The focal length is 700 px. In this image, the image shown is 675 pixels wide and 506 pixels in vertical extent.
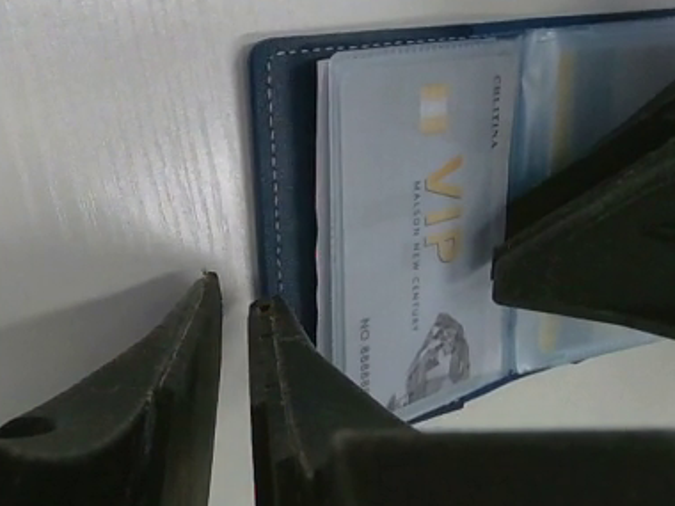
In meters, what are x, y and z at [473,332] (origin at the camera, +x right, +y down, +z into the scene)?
(0.036, 0.021, 0.193)

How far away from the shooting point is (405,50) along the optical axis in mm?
160

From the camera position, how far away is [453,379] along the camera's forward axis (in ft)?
0.63

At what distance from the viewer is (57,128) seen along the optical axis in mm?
128

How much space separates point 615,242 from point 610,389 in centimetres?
10.8

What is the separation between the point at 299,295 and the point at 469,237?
50 millimetres

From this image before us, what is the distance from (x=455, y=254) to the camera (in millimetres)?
182

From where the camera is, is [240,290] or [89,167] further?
[240,290]

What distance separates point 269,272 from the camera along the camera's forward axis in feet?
0.52

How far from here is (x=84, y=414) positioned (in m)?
0.08

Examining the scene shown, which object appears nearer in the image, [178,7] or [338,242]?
[178,7]

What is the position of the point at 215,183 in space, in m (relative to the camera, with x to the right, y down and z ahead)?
(-0.027, -0.015, 0.149)

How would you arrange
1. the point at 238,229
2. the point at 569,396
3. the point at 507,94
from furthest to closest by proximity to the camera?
the point at 569,396 → the point at 507,94 → the point at 238,229

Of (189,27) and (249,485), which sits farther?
(249,485)

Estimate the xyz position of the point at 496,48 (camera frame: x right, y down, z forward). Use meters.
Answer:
(0.039, -0.050, 0.174)

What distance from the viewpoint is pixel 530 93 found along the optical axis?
183mm

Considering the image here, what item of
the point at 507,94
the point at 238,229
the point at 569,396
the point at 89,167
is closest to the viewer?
the point at 89,167

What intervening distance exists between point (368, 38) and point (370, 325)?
0.221 feet

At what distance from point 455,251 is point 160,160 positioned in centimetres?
8.0

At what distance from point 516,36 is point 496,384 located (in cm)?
9.8

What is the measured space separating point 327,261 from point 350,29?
53mm

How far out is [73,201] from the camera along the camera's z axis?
133 millimetres

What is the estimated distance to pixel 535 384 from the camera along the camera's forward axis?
227 mm
